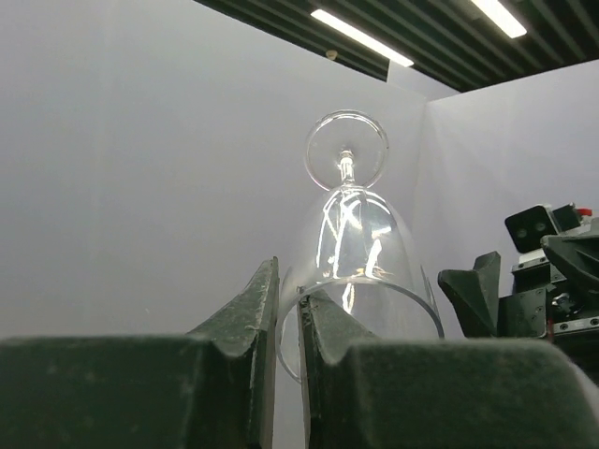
What distance is pixel (x=178, y=34) from the camera at? 638mm
What distance is pixel (x=449, y=123) from the camera at? 948mm
What distance is pixel (x=522, y=20) from the camera at? 2225mm
What distance is pixel (x=136, y=94) from the camera at? 601mm
What distance is pixel (x=272, y=139) from the camera at? 769mm
What distance is pixel (x=482, y=147) from the camera at? 864mm
Estimate how far pixel (x=136, y=94) lies from pixel (x=371, y=20) in the physical scene. 2093mm
Estimate the true distance between pixel (x=178, y=34) and pixel (x=449, y=123). 687mm
